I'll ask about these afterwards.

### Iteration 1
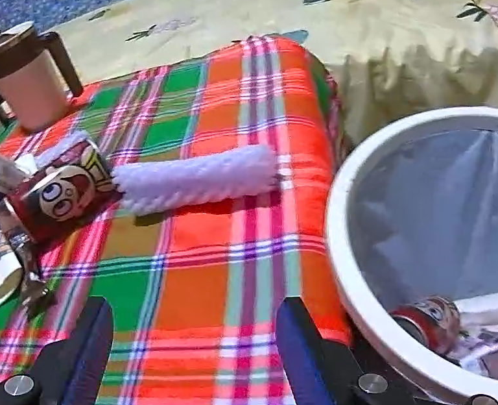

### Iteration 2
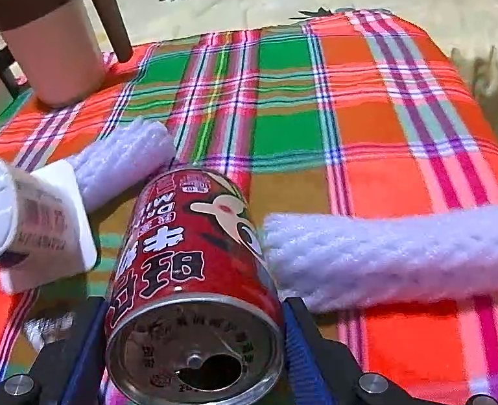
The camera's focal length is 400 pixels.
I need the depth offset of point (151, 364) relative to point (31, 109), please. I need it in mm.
roughly -193 mm
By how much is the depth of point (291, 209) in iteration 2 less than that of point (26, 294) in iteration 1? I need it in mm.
32 mm
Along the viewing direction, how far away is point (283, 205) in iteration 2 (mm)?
roughly 163 mm
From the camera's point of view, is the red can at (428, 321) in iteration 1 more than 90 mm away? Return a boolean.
true
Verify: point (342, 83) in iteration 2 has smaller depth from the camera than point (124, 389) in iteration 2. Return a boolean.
false
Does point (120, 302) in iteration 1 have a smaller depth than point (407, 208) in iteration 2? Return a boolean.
false
